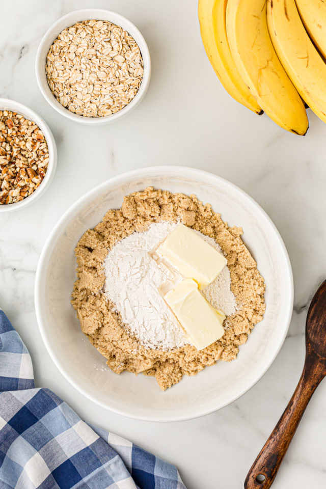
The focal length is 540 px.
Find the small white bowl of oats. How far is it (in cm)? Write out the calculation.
Location: (92, 66)
Edges: (65, 16), (120, 116)
Apparent size = sqrt((120 - 65)^2 + (116 - 16)^2) = 114 px
Real size: about 10.8 cm
Depth = focal length * real size / apparent size = 540 * 10.8 / 114 = 51.2 cm
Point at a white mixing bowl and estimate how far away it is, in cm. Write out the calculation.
Location: (143, 386)
Edges: (47, 345), (286, 255)
Apparent size = sqrt((286 - 47)^2 + (345 - 255)^2) = 255 px
Real size: about 23.5 cm
Depth = focal length * real size / apparent size = 540 * 23.5 / 255 = 49.8 cm
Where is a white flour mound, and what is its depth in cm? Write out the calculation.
Location: (151, 287)
Edges: (112, 248), (189, 341)
Apparent size = sqrt((189 - 112)^2 + (341 - 248)^2) = 121 px
Real size: about 11.1 cm
Depth = focal length * real size / apparent size = 540 * 11.1 / 121 = 49.5 cm
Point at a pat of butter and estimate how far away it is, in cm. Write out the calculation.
Location: (195, 314)
Edges: (177, 285), (214, 341)
Apparent size = sqrt((214 - 177)^2 + (341 - 285)^2) = 67 px
Real size: about 5.9 cm
Depth = focal length * real size / apparent size = 540 * 5.9 / 67 = 47.6 cm
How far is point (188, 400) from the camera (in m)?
0.50
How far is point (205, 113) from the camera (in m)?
0.53
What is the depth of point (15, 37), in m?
0.54
